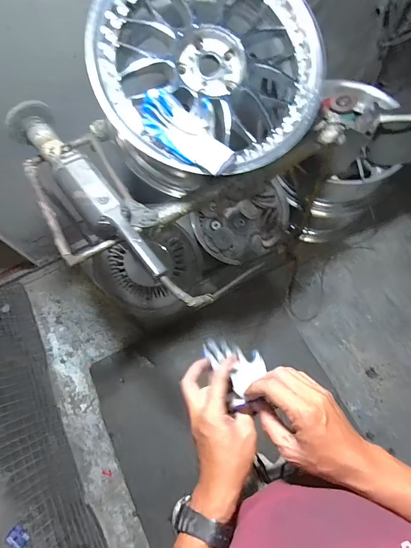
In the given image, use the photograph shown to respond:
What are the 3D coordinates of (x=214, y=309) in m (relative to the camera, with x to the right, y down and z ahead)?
(0.034, 0.139, 1.286)

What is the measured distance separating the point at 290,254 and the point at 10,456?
49.44 inches

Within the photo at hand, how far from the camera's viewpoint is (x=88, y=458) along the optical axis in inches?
45.88

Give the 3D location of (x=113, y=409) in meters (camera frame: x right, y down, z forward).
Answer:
(-0.342, 0.504, 1.217)

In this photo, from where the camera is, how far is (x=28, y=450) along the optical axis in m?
1.159

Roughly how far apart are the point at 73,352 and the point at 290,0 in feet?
4.193

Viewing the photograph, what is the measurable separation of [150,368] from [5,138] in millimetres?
926

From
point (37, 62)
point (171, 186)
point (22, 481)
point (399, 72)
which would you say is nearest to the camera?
point (171, 186)

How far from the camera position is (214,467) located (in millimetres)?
376

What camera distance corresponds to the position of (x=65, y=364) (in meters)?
1.289

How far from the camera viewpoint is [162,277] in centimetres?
64.1

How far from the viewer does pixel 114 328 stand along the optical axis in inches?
52.03

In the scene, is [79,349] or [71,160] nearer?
[71,160]

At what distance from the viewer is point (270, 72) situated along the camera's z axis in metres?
0.657

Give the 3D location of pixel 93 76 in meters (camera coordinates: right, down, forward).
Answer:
(-0.208, -0.365, 0.608)

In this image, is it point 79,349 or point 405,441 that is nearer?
point 405,441

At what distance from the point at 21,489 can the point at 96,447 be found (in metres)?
0.266

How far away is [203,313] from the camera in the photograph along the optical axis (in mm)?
1285

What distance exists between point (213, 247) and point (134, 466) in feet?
2.691

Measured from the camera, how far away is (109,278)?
1.136 metres

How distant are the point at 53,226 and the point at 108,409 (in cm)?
78.5

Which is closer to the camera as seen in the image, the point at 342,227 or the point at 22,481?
the point at 22,481

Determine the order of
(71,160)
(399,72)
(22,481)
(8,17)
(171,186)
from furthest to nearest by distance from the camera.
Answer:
(399,72) → (22,481) → (8,17) → (171,186) → (71,160)
